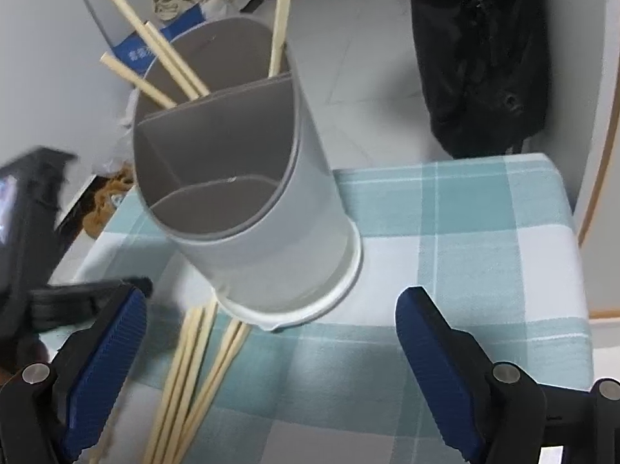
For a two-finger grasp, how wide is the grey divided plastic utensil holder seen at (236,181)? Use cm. 10.3 cm.
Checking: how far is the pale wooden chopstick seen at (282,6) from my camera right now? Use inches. 7.3 in.
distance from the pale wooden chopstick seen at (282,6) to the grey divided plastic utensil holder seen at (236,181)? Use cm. 9.4 cm.
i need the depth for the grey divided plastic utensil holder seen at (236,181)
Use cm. 20.9 cm.
